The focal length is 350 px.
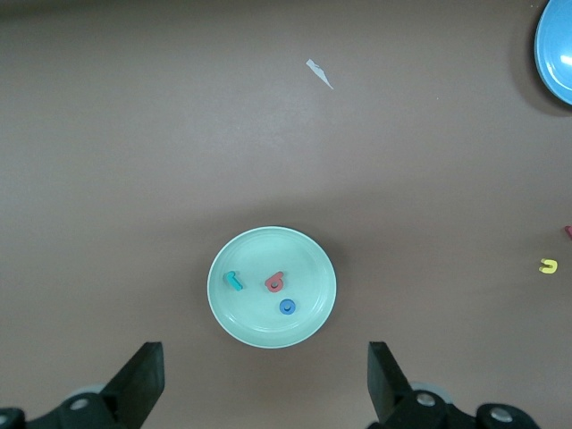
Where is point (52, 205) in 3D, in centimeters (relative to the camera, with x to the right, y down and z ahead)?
(-35.7, -2.0, 51.8)

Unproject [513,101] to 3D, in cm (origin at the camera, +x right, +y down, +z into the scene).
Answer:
(34.4, -17.9, 52.5)

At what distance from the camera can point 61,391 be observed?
1.872ft

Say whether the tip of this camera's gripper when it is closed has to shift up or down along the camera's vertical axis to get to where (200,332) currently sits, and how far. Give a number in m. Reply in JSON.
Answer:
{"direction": "down", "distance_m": 0.123}

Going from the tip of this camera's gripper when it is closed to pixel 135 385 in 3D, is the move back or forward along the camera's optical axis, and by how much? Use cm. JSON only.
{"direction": "back", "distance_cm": 4.2}

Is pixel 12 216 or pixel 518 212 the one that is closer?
pixel 12 216

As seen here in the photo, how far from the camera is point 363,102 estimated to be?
514mm

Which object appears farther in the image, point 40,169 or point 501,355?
point 501,355

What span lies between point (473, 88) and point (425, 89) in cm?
7.4

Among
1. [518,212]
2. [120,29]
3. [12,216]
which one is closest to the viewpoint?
[120,29]

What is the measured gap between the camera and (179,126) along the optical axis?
50.7cm

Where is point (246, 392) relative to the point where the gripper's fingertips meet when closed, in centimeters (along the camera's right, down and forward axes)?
(-6.2, 23.5, 42.3)

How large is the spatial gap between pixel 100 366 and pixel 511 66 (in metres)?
0.802

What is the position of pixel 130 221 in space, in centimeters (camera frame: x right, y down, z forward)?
(-24.1, 0.4, 52.7)

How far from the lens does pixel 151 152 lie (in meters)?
0.512

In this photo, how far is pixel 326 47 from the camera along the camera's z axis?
498mm

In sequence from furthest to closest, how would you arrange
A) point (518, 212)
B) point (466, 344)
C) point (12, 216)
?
1. point (466, 344)
2. point (518, 212)
3. point (12, 216)

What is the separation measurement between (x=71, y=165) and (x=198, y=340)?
333 millimetres

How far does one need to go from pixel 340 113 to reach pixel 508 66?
0.263 m

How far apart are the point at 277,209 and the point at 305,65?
0.706ft

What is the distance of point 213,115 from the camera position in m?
0.507

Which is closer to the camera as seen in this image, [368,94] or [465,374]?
[368,94]

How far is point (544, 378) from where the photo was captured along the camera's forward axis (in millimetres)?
611

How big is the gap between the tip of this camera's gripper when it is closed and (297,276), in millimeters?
387

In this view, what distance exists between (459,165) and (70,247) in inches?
24.30

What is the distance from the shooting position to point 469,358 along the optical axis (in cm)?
59.7

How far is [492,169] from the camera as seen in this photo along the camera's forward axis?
1.778 feet
